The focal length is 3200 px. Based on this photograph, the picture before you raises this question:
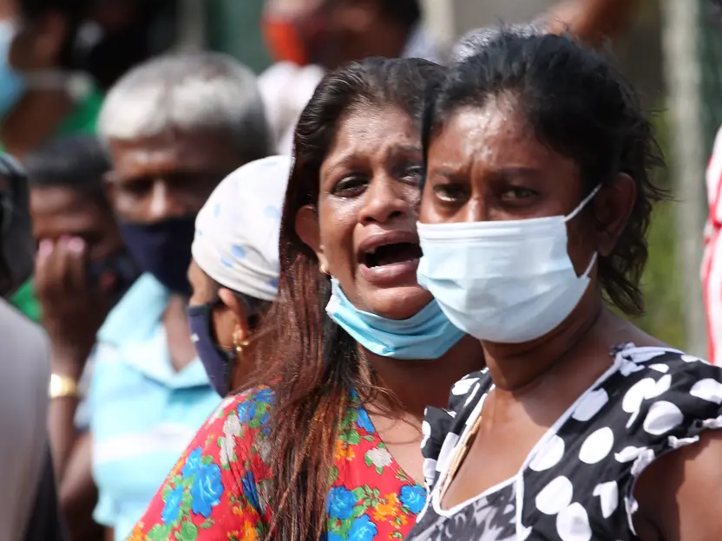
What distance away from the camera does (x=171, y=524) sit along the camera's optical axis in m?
5.48

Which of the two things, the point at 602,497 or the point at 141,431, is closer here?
the point at 602,497

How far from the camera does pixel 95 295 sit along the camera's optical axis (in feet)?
34.0

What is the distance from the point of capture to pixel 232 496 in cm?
546

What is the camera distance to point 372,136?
5702mm

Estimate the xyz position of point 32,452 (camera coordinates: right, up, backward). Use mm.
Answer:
(-473, -262, -4614)

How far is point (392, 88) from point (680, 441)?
5.69 feet

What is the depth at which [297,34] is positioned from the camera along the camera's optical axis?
1286cm

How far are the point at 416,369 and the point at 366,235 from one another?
0.31 m

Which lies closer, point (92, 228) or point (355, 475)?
point (355, 475)

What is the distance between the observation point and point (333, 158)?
19.0ft

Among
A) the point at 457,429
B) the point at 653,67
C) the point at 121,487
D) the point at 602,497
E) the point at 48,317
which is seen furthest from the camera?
the point at 653,67

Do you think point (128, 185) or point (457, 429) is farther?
point (128, 185)

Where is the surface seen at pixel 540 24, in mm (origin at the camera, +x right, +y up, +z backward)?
(314, 431, -5614)

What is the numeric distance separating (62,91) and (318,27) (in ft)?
4.14

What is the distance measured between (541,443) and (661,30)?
12577 millimetres

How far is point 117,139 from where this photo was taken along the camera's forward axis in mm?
9167

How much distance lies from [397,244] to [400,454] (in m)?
0.37

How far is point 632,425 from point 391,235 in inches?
53.5

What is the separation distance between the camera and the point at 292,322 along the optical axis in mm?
5974

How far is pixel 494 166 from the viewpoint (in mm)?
4502

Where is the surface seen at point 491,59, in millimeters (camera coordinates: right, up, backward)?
(191, 309, -4689)

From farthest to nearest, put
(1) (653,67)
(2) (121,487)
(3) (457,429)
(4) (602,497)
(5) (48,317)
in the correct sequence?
(1) (653,67) > (5) (48,317) > (2) (121,487) > (3) (457,429) > (4) (602,497)
